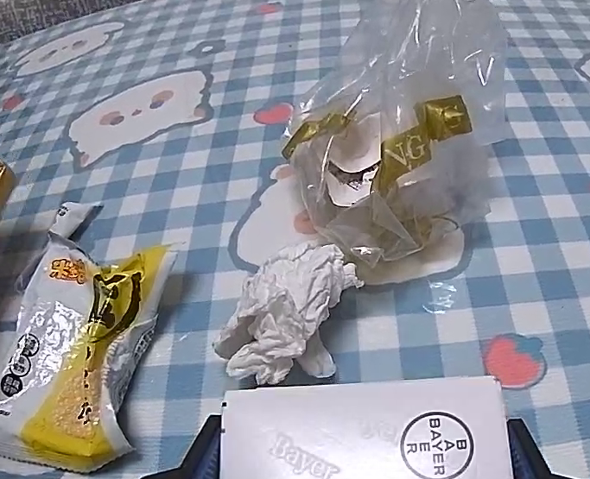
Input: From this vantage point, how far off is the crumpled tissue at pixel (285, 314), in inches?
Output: approximately 6.6 in
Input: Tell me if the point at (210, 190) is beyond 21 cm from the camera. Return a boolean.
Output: true
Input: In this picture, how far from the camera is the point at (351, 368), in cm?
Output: approximately 18.8 cm
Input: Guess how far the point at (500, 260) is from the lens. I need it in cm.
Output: approximately 20.8 cm
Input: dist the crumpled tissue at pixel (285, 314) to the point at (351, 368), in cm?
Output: approximately 3.8 cm
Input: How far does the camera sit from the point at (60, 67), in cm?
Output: approximately 42.3 cm
